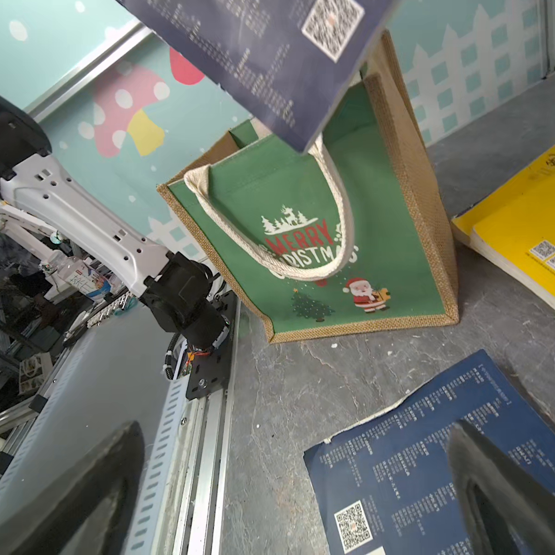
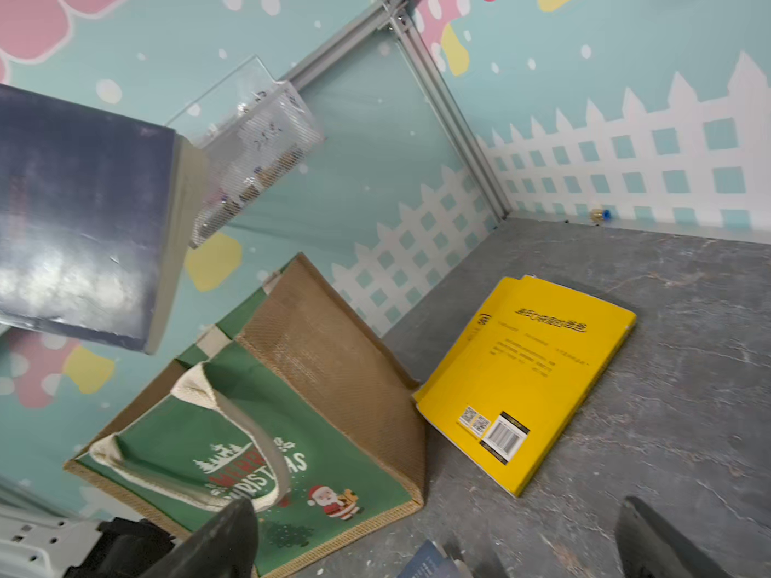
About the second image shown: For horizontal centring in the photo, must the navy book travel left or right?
Right
